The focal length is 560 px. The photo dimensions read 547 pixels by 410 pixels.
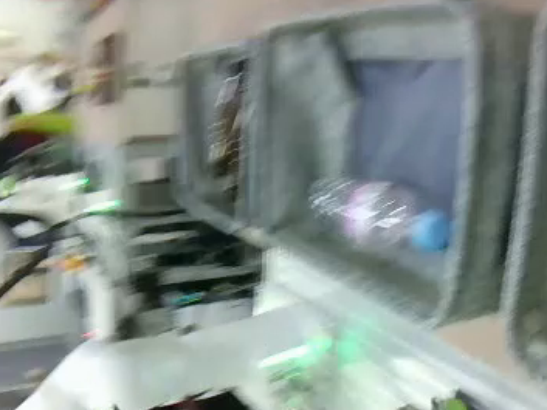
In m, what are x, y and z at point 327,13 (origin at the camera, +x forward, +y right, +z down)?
(0.441, 0.044, -0.158)

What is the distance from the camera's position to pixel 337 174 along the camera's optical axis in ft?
1.959

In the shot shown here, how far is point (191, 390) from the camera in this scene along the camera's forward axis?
33.66 inches

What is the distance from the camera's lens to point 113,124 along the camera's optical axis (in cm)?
204.2

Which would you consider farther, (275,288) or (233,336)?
(275,288)

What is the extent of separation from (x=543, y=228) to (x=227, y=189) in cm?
57.3

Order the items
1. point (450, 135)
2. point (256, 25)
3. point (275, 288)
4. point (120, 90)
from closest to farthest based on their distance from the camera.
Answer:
point (450, 135) → point (256, 25) → point (275, 288) → point (120, 90)

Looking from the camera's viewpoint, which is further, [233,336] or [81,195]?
[81,195]

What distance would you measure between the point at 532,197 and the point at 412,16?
17.9cm

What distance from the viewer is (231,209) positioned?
0.779m

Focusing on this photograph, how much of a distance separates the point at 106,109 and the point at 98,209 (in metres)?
0.406

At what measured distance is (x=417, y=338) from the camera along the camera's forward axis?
0.705m

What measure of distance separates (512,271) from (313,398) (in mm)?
685

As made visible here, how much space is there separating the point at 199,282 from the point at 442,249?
6.096 feet

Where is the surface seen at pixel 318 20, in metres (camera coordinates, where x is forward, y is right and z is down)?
(0.470, 0.039, -0.161)

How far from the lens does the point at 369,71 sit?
0.546 m

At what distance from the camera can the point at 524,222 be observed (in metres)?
0.296

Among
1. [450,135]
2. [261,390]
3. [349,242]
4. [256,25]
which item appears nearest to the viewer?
[450,135]

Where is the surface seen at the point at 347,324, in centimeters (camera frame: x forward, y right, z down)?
(83.2, 11.3, 17.9)

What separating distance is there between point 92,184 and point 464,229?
217.2cm

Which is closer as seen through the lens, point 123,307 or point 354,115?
point 354,115

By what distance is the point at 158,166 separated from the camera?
7.822 feet

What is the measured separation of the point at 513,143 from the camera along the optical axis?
34.3 centimetres
